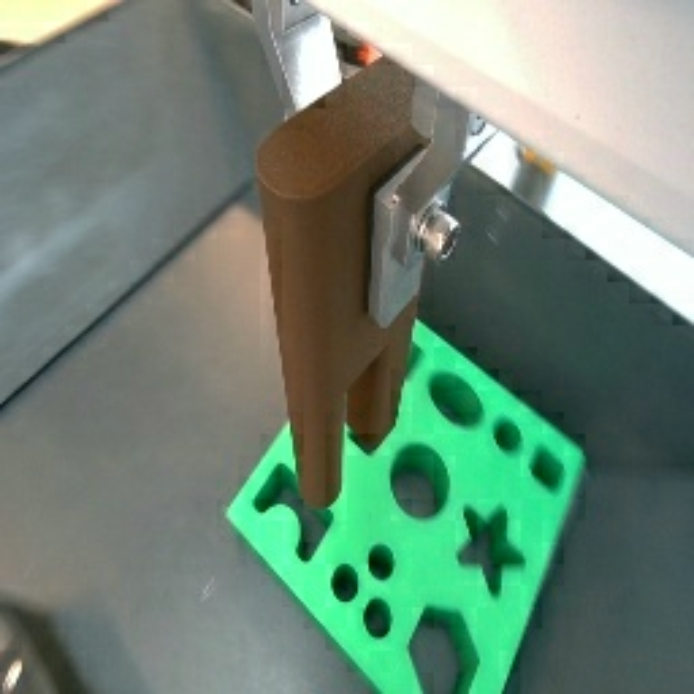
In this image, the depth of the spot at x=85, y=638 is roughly 356 mm.
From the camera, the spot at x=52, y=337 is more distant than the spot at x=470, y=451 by 77 mm.
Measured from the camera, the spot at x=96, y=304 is 481 mm away.
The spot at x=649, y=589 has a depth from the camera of 327 mm.
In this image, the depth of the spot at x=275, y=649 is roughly 357 mm.
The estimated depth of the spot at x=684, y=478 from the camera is 366 mm.
